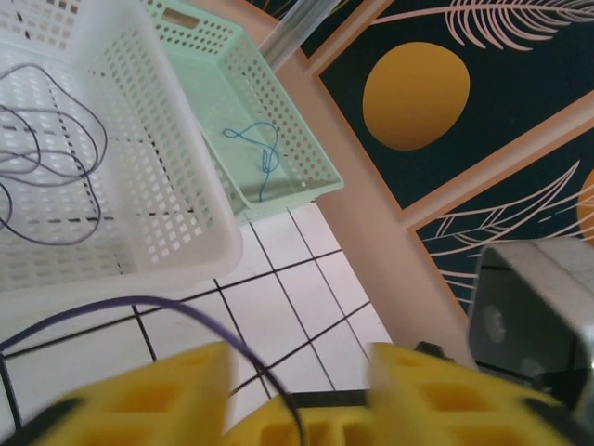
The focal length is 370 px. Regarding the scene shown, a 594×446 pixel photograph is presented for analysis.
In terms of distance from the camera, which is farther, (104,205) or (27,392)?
(104,205)

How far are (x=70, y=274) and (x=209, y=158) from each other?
0.15 m

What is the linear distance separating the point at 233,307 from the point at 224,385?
33.1 cm

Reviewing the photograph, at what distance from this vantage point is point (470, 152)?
57.2 centimetres

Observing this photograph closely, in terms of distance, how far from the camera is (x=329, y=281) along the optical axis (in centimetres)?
56.7

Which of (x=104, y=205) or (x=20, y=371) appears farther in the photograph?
(x=104, y=205)

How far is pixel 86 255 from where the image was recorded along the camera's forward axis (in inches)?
12.38

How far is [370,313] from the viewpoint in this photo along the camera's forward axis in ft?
1.98

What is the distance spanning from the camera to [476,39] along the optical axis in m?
0.55

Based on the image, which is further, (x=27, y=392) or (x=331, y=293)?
(x=331, y=293)

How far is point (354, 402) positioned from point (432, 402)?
51mm

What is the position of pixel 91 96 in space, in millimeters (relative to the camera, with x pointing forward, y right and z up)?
(404, -226, 143)

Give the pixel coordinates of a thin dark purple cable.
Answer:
(186, 308)

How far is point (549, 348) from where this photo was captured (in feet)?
0.28

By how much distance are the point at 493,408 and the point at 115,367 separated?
299mm

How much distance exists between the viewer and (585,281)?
8.1cm

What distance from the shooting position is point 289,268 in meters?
0.51

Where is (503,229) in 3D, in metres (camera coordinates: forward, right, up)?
(0.555, 0.317, -0.007)
